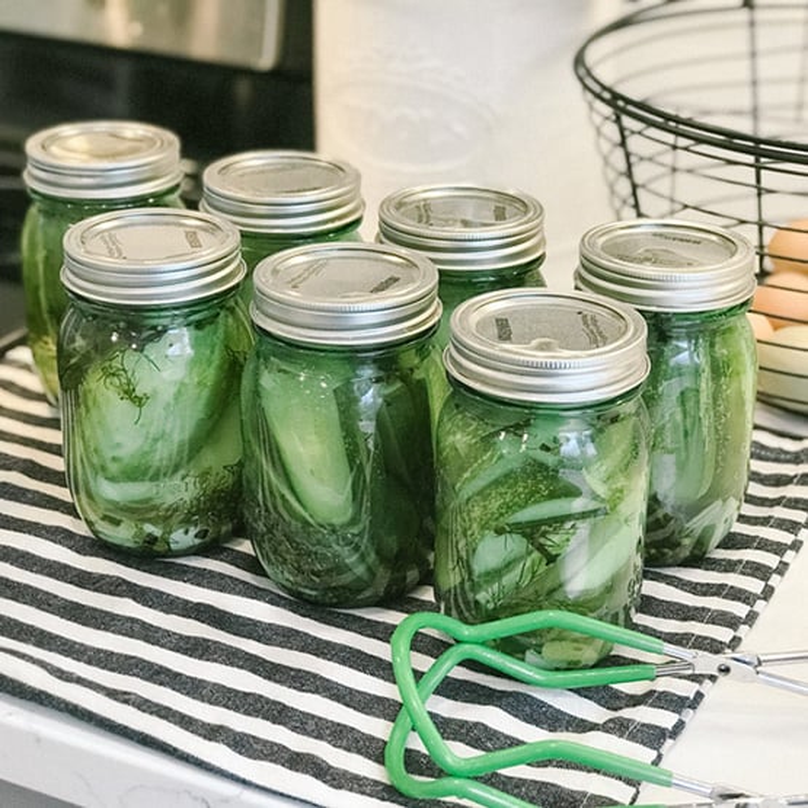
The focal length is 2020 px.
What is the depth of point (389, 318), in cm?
76.5
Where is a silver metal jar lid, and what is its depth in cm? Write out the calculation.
Position in the image: (546, 347)
Endpoints: (449, 342), (645, 351)
Apparent size = √((645 − 449)² + (351 − 342)²) = 196 px
True size ≈ 7.3 cm
Depth = focal length × true size ÷ apparent size = 2020 × 7.3 ÷ 196 = 75.2 cm
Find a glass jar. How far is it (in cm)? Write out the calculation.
Position in the image: (543, 468)
Endpoints: (537, 663), (546, 290)
Apparent size = √((546 − 537)² + (663 − 290)²) = 373 px
True size ≈ 13.9 cm
Depth = focal length × true size ÷ apparent size = 2020 × 13.9 ÷ 373 = 75.3 cm
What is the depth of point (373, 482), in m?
0.786
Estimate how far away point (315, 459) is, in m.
0.782
